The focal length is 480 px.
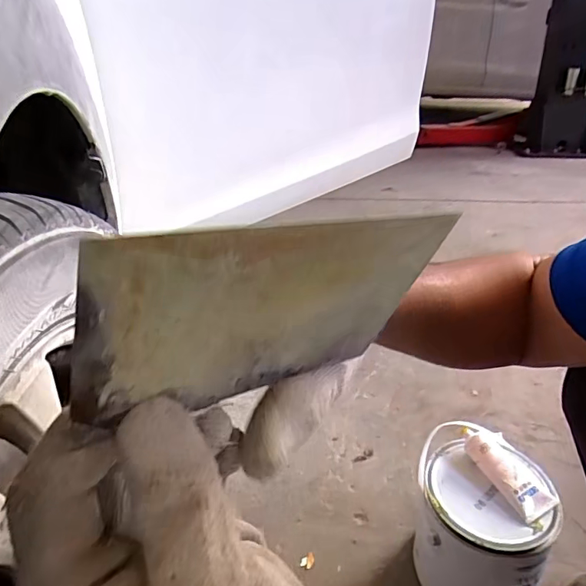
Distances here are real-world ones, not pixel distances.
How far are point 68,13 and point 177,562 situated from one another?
0.687 metres

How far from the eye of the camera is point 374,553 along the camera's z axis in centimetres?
67.9

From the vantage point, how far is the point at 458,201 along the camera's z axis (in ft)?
6.856

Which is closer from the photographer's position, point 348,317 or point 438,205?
point 348,317

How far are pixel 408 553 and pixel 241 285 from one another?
0.667m

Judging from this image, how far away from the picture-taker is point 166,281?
12.8cm

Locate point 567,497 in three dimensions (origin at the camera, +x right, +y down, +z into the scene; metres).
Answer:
(0.432, 0.320, 0.747)

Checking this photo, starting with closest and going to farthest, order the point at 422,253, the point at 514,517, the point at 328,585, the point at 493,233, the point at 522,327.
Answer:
1. the point at 422,253
2. the point at 522,327
3. the point at 514,517
4. the point at 328,585
5. the point at 493,233

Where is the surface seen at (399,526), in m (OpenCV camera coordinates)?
(0.157, 0.340, 0.713)

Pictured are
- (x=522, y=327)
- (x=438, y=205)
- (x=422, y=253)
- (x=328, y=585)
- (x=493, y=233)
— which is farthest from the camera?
(x=438, y=205)

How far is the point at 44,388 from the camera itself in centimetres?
32.0

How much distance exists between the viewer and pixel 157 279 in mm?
126

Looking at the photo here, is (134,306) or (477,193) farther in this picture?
(477,193)

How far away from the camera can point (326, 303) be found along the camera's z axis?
7.10 inches

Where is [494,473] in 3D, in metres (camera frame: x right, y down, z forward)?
(0.249, 0.222, 0.590)

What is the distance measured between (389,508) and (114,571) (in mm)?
668

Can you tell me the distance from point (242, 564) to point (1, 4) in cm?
26.3

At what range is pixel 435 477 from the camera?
60.0cm

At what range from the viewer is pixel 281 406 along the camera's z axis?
0.591 ft

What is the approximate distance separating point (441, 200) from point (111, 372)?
6.981ft

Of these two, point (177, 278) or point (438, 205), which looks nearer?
point (177, 278)

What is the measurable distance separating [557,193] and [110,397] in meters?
2.456

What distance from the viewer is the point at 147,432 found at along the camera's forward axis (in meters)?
0.149
